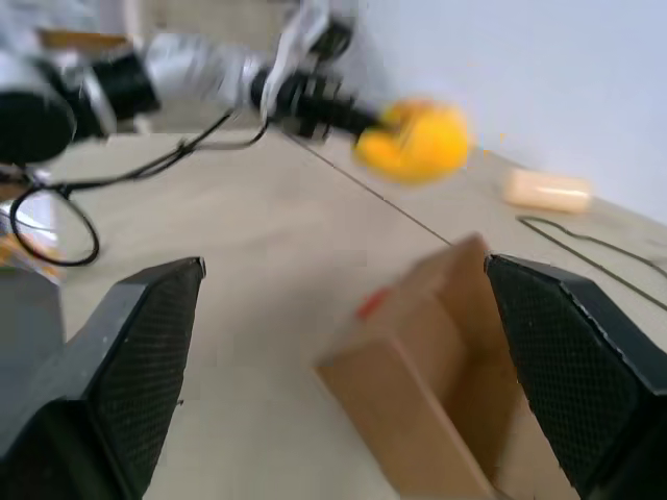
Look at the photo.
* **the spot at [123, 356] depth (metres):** 0.06
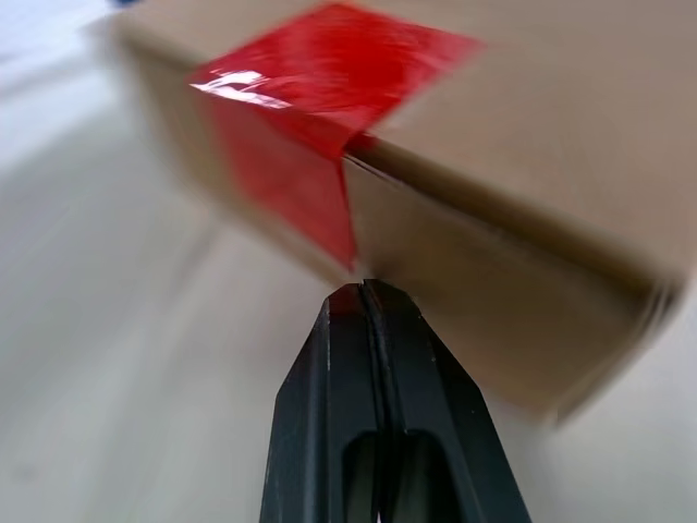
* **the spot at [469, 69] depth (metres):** 0.09
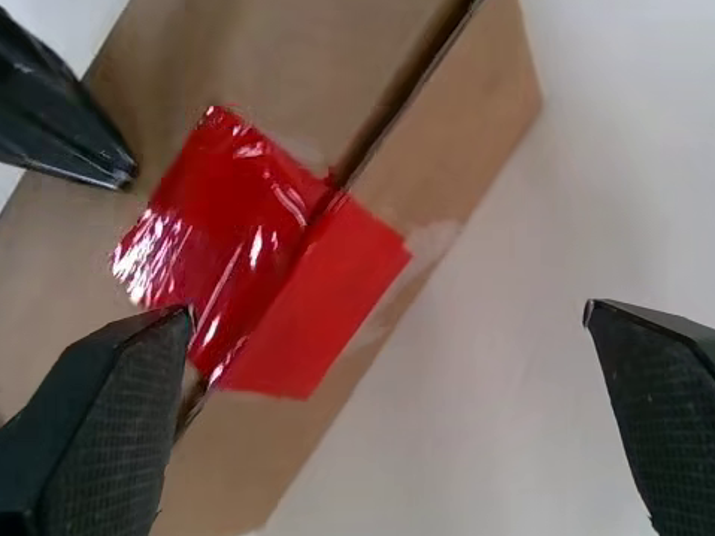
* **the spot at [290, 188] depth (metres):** 0.12
